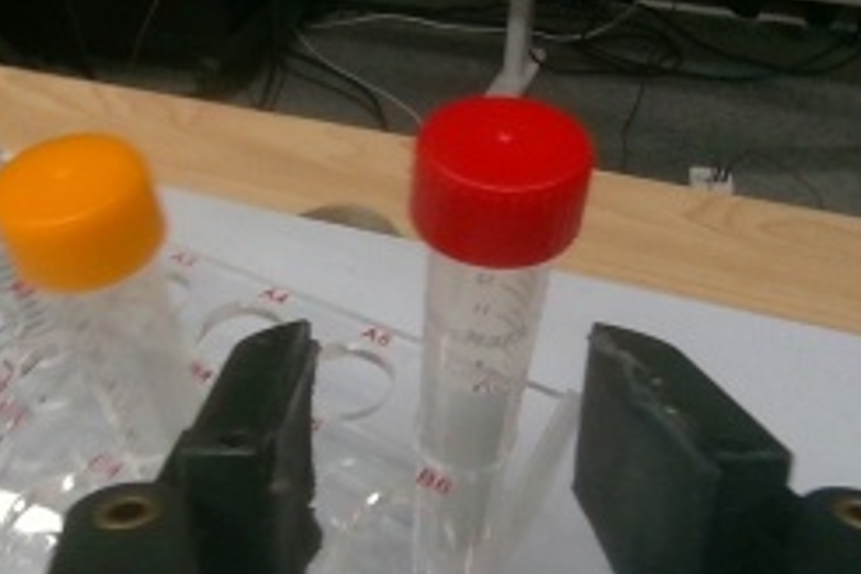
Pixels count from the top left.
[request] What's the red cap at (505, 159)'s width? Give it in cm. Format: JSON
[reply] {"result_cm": 1.9}
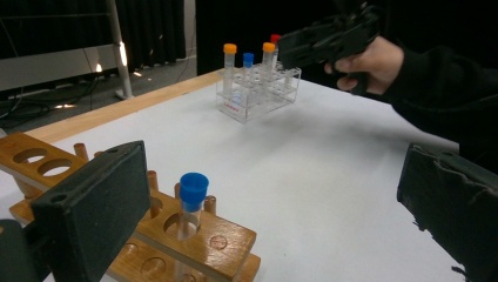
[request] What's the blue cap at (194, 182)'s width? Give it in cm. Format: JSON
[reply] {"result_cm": 1.4}
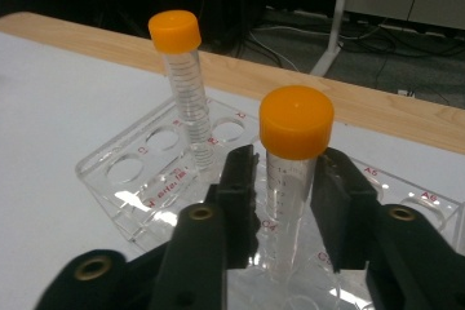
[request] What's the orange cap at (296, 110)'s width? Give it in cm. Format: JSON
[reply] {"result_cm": 1.6}
